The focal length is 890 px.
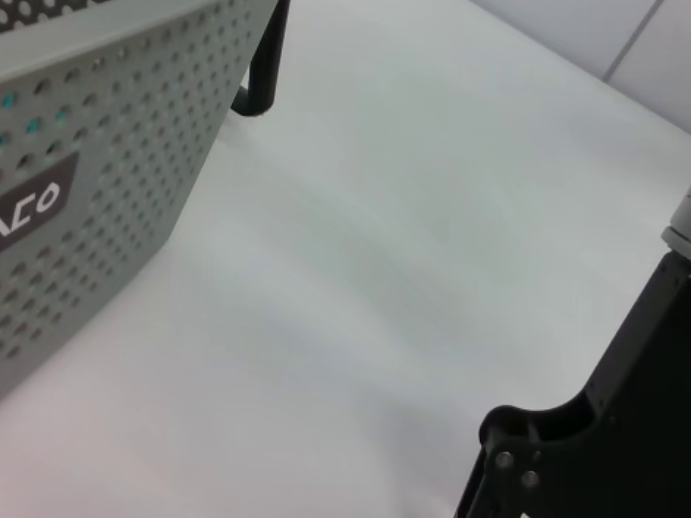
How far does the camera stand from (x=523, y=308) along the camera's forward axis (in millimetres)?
475

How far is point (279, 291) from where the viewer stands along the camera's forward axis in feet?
1.31

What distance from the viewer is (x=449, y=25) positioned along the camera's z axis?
75.0 cm

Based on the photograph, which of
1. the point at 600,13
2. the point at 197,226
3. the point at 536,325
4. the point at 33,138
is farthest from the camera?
the point at 600,13

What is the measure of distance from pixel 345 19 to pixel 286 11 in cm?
24.2

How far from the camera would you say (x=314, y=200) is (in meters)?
0.47

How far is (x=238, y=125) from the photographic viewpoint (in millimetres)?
487

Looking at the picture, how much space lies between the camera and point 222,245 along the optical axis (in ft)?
1.33

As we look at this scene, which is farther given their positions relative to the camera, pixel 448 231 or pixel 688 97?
pixel 688 97

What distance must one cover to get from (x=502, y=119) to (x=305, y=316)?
0.32m

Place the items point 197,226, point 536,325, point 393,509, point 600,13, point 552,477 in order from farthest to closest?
1. point 600,13
2. point 536,325
3. point 197,226
4. point 393,509
5. point 552,477

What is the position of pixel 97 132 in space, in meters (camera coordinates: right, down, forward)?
(-0.064, -0.033, 0.230)

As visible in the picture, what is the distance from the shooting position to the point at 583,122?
2.352 feet

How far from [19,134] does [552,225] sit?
0.42 m

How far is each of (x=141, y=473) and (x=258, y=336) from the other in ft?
0.29

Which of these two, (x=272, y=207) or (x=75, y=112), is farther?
(x=272, y=207)

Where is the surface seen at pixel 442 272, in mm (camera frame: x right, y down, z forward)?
(51, 7, 466)

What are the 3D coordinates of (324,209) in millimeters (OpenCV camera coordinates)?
(-11, -26, 463)

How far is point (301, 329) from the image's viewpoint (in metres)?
0.39

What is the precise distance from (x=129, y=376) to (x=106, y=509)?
0.06m

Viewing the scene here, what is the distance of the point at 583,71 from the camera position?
816 mm

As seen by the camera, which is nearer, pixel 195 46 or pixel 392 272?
pixel 195 46

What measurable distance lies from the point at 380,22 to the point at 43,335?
18.60 inches
